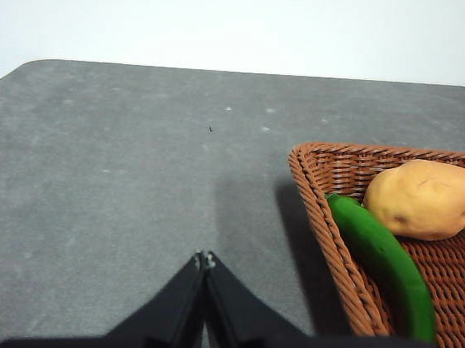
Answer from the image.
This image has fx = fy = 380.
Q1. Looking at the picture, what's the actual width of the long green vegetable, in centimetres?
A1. 3.1

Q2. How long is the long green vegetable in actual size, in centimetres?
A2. 12.7

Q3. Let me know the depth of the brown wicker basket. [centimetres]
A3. 35.7

